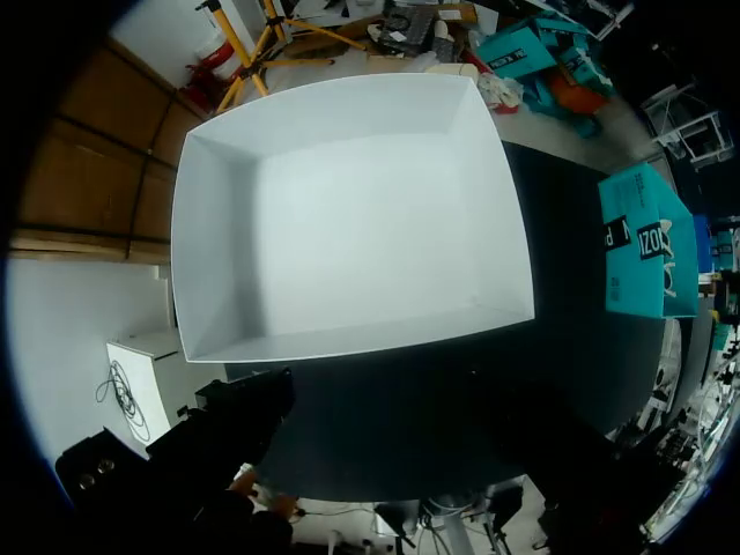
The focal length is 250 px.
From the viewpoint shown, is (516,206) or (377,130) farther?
(377,130)

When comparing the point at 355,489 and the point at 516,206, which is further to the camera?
the point at 355,489

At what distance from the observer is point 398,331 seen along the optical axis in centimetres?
27.4

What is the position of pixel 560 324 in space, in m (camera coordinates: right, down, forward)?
(0.329, 0.072, 0.348)

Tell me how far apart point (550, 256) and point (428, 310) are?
24.6 cm

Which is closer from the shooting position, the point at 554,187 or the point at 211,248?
the point at 211,248

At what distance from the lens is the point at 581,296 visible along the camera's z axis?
0.348 metres

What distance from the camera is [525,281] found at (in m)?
0.210

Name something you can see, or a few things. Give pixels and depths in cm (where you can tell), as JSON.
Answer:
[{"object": "white box", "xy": [346, 220], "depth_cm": 34.2}, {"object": "shoebox", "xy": [649, 249]}]

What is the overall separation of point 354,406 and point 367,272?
0.682 ft

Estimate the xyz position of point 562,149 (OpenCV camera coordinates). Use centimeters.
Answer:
(43.8, -32.1, 38.8)

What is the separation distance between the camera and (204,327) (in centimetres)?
25.1

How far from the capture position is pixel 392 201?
0.342 m

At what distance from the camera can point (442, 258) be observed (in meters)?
0.344

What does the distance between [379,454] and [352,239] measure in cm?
35.9

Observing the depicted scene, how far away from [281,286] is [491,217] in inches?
11.88

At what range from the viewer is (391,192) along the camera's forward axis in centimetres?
34.1

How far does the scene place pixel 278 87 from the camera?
384 millimetres
